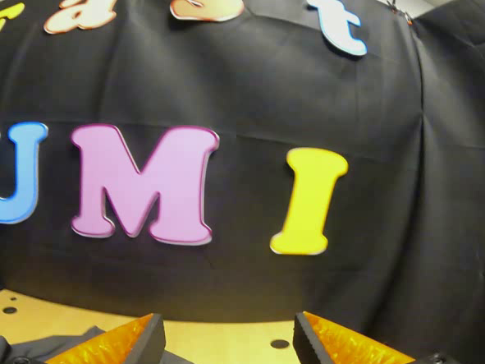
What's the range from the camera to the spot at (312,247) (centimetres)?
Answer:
I'd estimate 66.4 cm.
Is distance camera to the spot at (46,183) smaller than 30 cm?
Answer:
no
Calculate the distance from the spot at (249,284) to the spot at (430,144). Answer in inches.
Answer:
Somewhere around 29.7 in.
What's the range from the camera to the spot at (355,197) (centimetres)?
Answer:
Roughly 68.6 cm.
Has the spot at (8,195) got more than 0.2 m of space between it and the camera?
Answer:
yes
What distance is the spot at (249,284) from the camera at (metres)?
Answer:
The camera is 0.661 m from the spot at (249,284).
